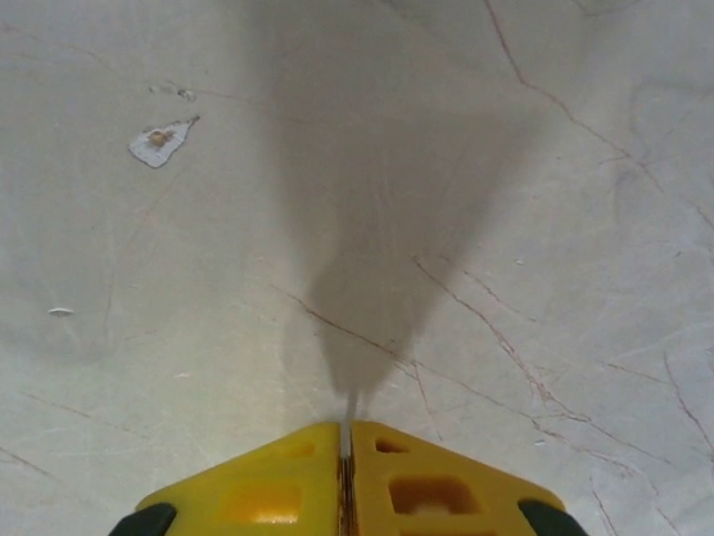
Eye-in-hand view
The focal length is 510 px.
### How far off is the point at (216, 95) from whoever took this picture, in inches? Digits only.
2.9

### depth of the point at (400, 107)
Measure in inches. Digits only.
2.9

### From this vantage point, how far off is the point at (191, 255), in inches? Digits only.
3.2

### What's the camera's distance to the point at (31, 458), in inches? Digits only.
3.8

### the depth at the point at (200, 337), in inches? Digits only.
3.5

### Give me the depth of the point at (700, 27). Measure in inches. Digits only.
2.9

